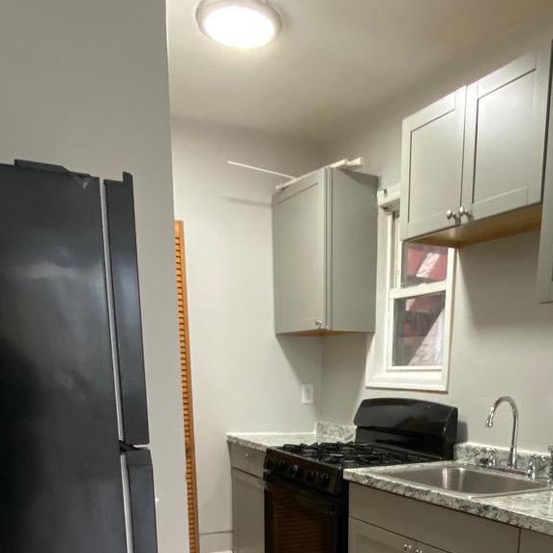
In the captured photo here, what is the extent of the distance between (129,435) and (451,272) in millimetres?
1787

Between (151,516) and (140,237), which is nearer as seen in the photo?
(151,516)

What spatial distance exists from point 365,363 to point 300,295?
0.56 m

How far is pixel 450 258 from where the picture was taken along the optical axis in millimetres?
2473

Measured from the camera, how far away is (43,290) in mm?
1126

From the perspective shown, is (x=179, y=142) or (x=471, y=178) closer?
(x=471, y=178)

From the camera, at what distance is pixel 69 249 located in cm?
116

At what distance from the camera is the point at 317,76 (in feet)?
9.02

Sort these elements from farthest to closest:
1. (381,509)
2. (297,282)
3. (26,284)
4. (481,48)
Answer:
1. (297,282)
2. (481,48)
3. (381,509)
4. (26,284)

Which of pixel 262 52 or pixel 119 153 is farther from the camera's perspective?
pixel 262 52

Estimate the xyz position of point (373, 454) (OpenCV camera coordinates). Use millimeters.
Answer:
(483, 886, 2375)

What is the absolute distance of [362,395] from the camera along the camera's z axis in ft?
9.75

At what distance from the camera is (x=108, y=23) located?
2001 mm

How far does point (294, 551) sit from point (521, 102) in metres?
2.14

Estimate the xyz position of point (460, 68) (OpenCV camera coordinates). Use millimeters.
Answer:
(889, -962, 2497)

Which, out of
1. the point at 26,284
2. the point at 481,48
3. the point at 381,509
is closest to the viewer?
the point at 26,284

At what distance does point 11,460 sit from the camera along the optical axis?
3.53 ft

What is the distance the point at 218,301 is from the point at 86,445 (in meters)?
2.08

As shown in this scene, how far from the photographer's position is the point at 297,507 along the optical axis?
7.48 ft

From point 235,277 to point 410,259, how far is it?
1.09m

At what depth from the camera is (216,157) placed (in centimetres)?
328

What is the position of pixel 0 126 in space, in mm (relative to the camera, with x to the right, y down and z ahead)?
(-865, -456, 1826)

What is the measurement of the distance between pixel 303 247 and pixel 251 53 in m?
1.02
